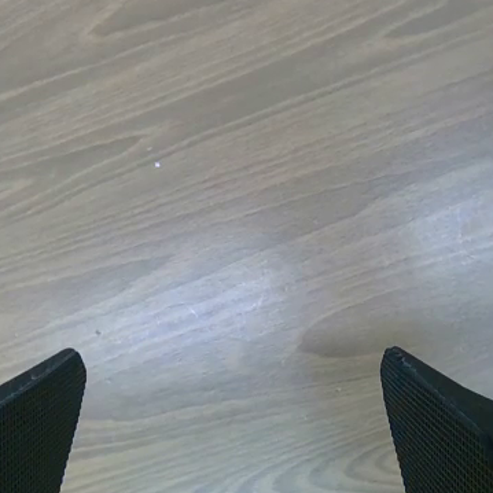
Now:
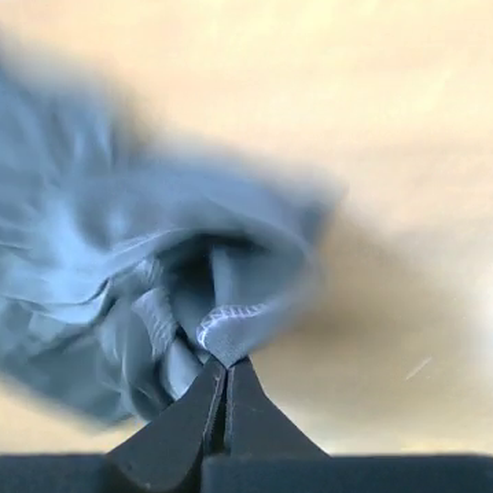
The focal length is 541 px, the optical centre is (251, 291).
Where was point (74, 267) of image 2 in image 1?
out of view
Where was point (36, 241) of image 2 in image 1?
out of view
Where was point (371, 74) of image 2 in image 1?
out of view
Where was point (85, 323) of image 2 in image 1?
out of view
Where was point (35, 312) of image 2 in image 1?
out of view
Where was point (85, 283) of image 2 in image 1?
out of view
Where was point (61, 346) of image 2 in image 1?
out of view
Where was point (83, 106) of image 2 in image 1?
out of view
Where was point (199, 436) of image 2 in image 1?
on the gripper
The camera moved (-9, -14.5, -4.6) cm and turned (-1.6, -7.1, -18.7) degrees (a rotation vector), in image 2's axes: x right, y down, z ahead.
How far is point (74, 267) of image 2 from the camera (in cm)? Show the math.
Same point in image 1: out of view, so can't triangulate
Estimated depth ≈ 41.6 cm
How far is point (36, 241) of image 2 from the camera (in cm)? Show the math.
Same point in image 1: out of view, so can't triangulate
Estimated depth ≈ 44.4 cm
